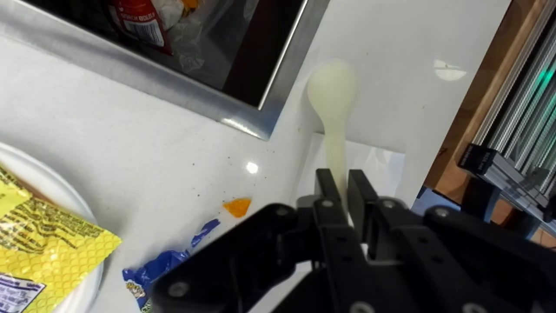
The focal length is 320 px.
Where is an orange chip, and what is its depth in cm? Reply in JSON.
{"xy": [237, 207], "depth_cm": 23.6}
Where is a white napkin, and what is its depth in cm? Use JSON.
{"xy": [378, 167], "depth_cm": 29.5}
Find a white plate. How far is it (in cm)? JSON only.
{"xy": [83, 204], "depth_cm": 16.9}
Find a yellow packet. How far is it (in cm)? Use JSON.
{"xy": [57, 243], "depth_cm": 16.7}
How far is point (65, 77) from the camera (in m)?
0.161
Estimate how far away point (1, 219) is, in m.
0.153
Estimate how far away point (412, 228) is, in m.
0.103
